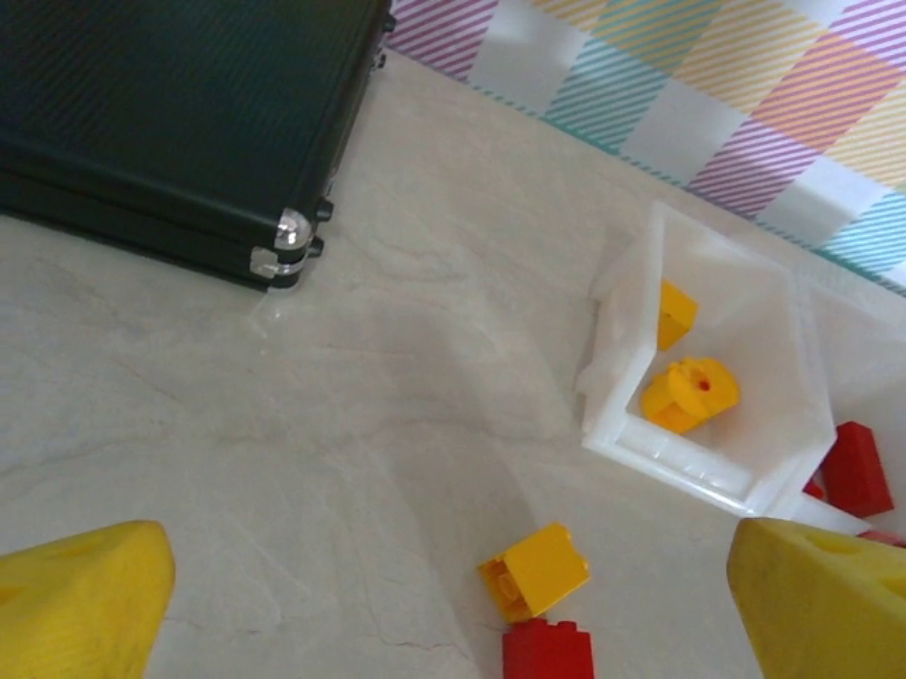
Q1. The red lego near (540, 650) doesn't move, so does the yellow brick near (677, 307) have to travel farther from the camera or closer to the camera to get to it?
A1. closer

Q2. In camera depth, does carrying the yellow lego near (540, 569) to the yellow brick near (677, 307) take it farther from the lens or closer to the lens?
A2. farther

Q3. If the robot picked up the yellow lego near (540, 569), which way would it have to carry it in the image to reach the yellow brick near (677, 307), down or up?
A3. up

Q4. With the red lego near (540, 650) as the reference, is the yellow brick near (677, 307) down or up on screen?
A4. up

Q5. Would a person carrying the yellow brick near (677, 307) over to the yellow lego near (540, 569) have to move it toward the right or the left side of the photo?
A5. left

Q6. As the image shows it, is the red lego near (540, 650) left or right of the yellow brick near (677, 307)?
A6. left

